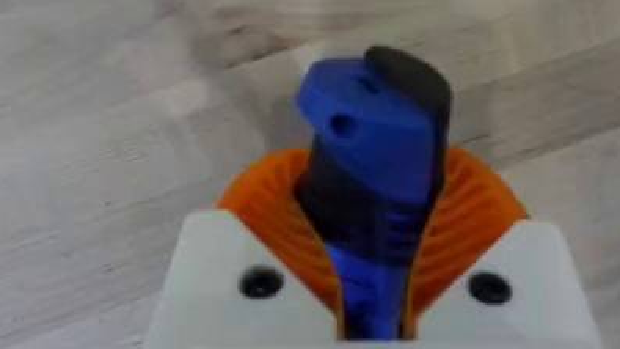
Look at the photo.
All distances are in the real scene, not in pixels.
The distance of pixel x=218, y=96 from pixel x=71, y=264 is about 0.108 metres.
Pixel x=71, y=264 lies at roughly 0.293 metres from the camera.
The distance between the lens and pixel x=542, y=195 is 0.306 metres.
The estimated depth of pixel x=228, y=29 from the camera is 0.268 metres.
